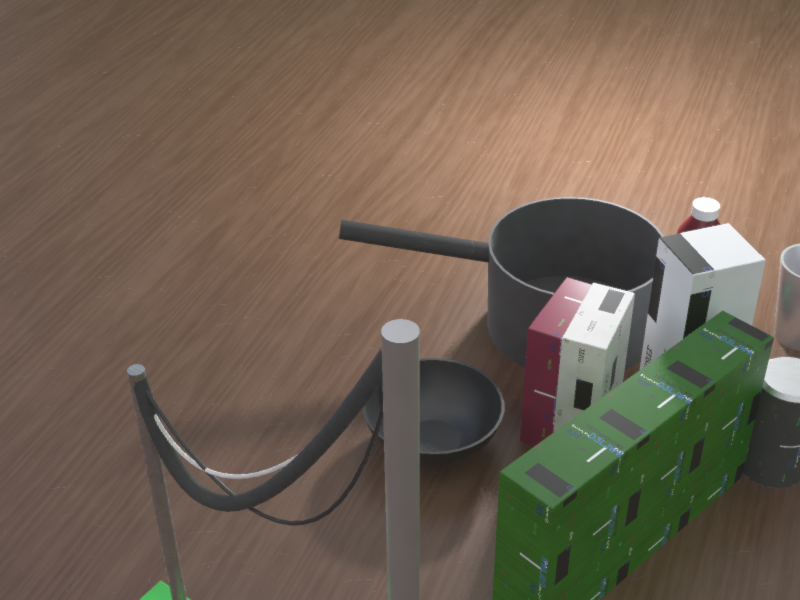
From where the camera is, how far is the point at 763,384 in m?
1.12

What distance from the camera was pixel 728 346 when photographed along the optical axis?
106.4 cm

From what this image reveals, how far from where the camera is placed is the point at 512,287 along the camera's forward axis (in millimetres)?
1272

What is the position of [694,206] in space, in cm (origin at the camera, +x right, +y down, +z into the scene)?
(33.7, -10.7, 134.6)

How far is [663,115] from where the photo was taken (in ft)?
5.88

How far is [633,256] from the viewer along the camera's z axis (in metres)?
1.39

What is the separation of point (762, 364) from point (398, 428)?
20.61 inches

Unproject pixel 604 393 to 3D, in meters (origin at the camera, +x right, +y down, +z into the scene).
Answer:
(0.194, 0.089, 1.119)

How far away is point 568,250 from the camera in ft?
4.71

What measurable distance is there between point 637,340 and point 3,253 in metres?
0.81

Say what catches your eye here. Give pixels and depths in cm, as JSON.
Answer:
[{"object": "can", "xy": [777, 428], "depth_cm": 112.2}, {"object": "box", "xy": [630, 468], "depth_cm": 97.9}]

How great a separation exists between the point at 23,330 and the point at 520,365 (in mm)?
584

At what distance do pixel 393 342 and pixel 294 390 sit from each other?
666mm

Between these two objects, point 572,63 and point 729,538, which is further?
point 572,63

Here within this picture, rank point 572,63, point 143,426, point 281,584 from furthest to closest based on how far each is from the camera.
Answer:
point 572,63, point 281,584, point 143,426

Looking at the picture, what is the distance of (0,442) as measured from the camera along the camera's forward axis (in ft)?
4.05

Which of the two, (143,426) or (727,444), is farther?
(727,444)

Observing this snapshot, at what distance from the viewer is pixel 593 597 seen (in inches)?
41.30
